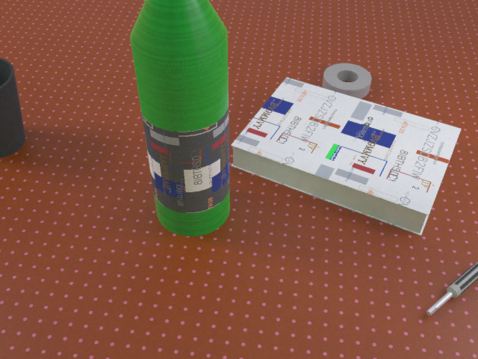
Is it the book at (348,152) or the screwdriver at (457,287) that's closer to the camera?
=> screwdriver
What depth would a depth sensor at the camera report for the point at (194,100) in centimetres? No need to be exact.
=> 50
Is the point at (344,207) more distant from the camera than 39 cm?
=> yes
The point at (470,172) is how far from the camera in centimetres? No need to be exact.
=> 71
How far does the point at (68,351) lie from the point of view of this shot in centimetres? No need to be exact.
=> 53
